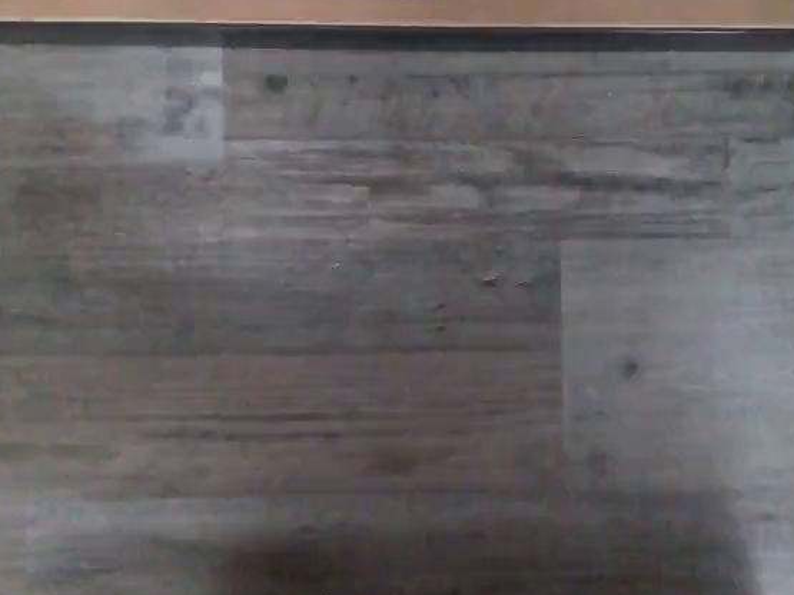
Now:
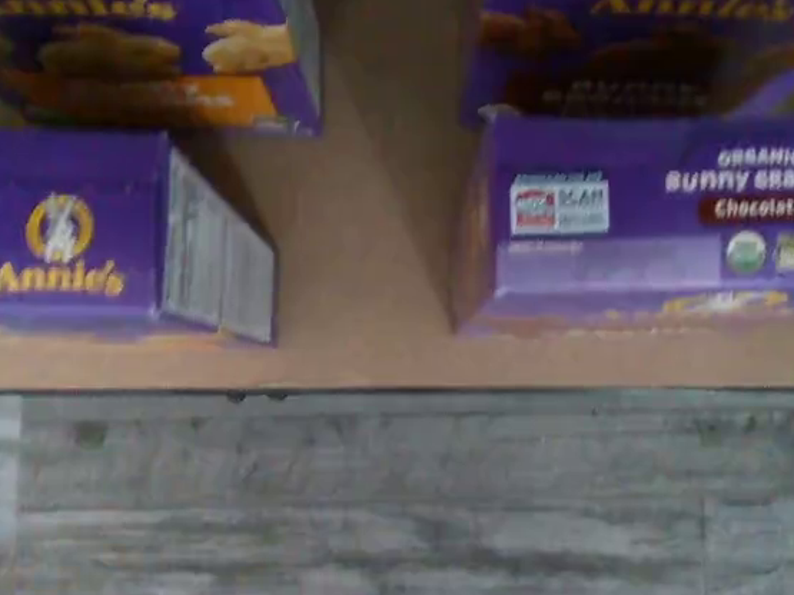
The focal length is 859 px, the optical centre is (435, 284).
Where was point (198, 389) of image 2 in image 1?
[367, 28]
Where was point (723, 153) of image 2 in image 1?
out of view
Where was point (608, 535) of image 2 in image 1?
[656, 163]
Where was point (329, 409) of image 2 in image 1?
[449, 70]
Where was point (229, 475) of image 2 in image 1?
[377, 117]
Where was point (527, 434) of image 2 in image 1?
[597, 90]
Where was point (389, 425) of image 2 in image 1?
[494, 83]
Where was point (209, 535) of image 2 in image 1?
[364, 159]
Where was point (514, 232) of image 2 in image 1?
out of view
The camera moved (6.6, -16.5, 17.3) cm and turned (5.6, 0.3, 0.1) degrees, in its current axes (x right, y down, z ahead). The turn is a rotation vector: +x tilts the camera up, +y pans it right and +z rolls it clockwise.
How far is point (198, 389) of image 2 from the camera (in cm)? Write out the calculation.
Same point in image 1: (367, 28)
Lens distortion: small
Corrected for the turn = (367, 28) rotated by (-5.6, -0.3, -0.1) degrees = (364, 117)
Parallax in y = 117 - 389 = -272 px
Pixels from centre = 117 - 284 = -167 px
Depth = (focal length * move down - pixels from centre * move ahead) / parallax = (859 * (-16.5) - (-167) * 17.3) / (-272) = (-14173.5 - (-2889.1)) / (-272) = -11284.4 / (-272) = 41.5 cm
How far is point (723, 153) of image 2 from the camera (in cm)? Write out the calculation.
Same point in image 1: out of view, so can't triangulate
Estimated depth: about 21.9 cm
